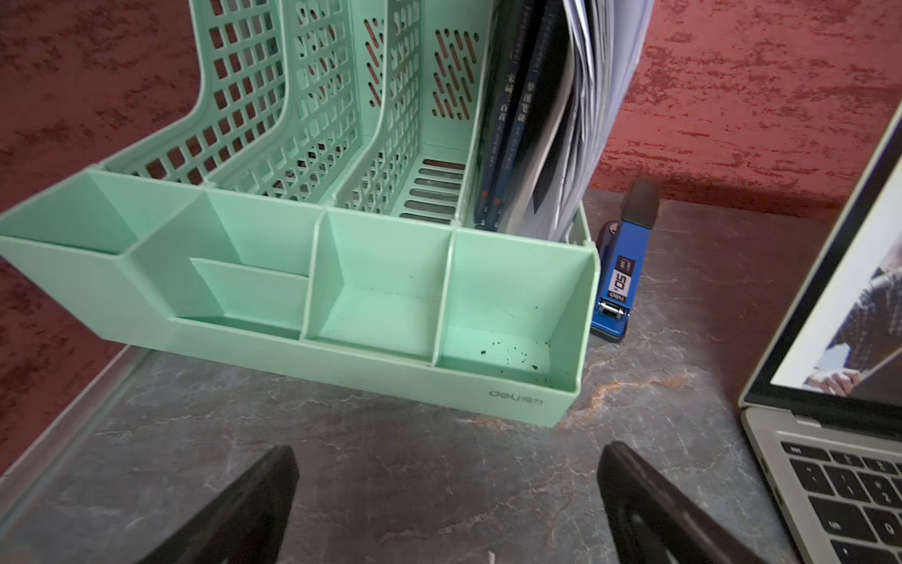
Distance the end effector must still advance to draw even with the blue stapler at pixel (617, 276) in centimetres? 15.6
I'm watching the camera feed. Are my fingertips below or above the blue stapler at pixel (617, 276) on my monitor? below
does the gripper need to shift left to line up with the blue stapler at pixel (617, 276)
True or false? false
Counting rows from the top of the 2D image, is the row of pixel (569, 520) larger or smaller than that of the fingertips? larger
